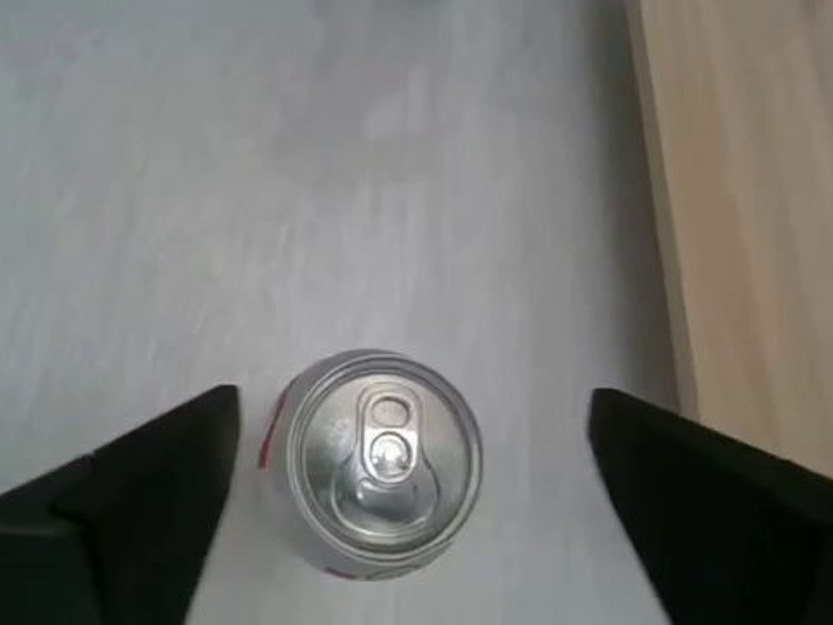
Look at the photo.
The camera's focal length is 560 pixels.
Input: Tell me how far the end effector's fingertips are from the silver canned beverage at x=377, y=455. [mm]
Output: 44 millimeters, roughly.
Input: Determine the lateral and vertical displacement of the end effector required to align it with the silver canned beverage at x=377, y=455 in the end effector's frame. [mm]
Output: The gripper should go 8 millimeters to the left and 31 millimeters down.
